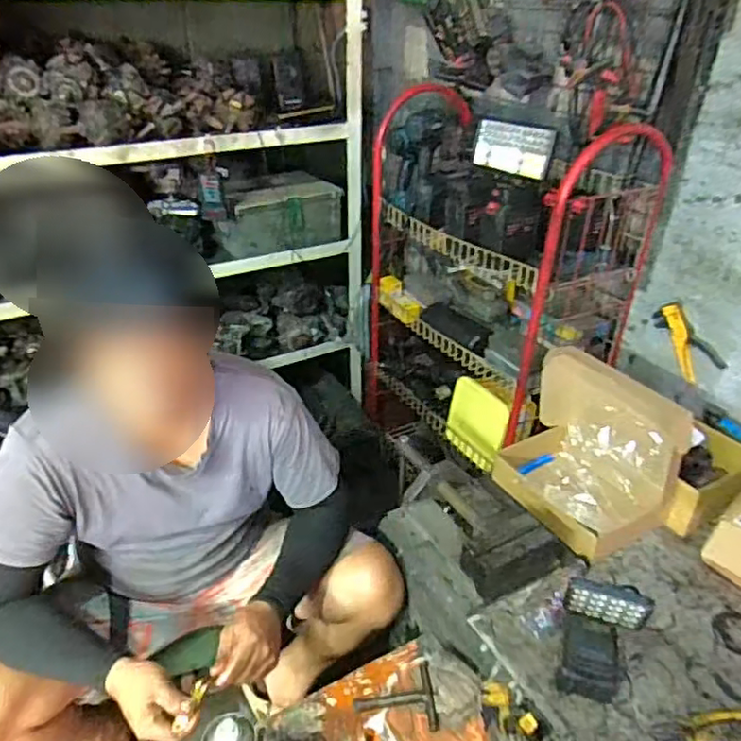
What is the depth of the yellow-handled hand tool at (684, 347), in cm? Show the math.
Edges: (656, 310), (696, 383)
Physical size across the view ≈ 17.4 cm
Size in pixels = √((696 − 656)² + (383 − 310)²) = 83 px
Focal length ≈ 620 px
Distance = focal length × physical size / size in pixels = 620 × 17.4 / 83 = 130.0 cm
